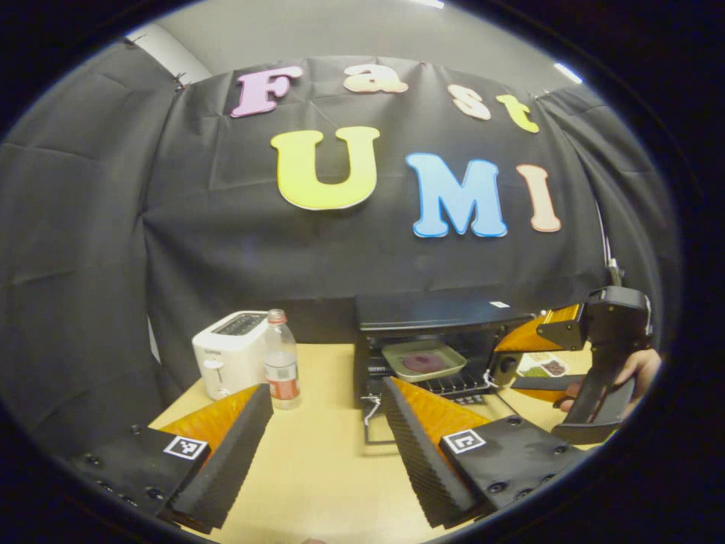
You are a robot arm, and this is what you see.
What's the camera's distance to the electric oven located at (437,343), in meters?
approx. 0.577 meters
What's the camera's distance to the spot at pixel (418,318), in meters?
approx. 0.430 meters
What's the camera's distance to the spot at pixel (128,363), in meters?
approx. 0.448 meters
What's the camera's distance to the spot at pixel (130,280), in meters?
approx. 0.526 meters
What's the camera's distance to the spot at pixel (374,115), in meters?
approx. 0.733 meters
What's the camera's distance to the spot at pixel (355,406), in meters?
approx. 0.438 meters
